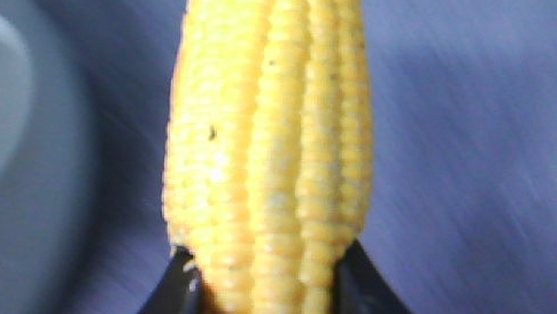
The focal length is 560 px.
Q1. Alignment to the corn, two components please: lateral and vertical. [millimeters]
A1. 2mm right, then 34mm up

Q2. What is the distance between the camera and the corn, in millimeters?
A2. 89mm

